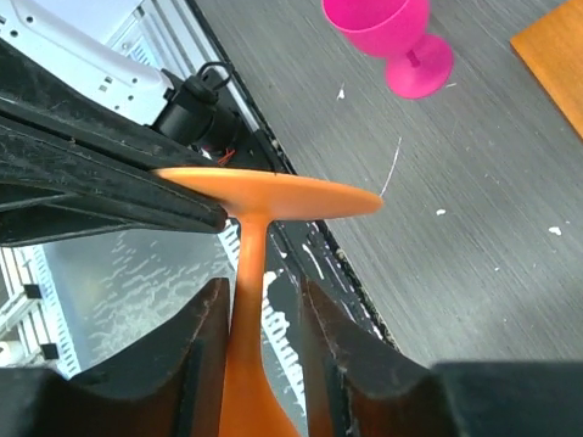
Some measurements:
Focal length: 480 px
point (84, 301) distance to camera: 76.2 centimetres.
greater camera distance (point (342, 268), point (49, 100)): Point (342, 268).
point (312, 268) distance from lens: 57.2 centimetres.
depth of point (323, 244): 57.2 centimetres.
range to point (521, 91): 49.0 centimetres.
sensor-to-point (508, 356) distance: 46.3 centimetres.
